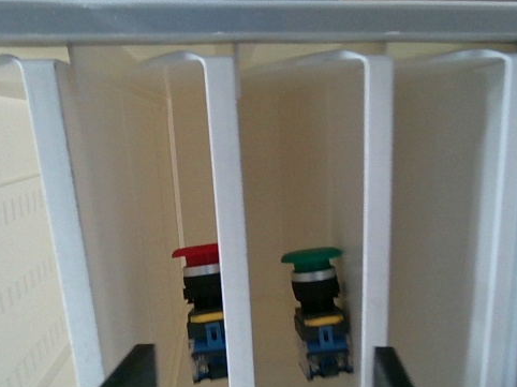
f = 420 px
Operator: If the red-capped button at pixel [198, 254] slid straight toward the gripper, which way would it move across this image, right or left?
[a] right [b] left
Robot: a
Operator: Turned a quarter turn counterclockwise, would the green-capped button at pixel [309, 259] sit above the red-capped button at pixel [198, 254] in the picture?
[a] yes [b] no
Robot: a
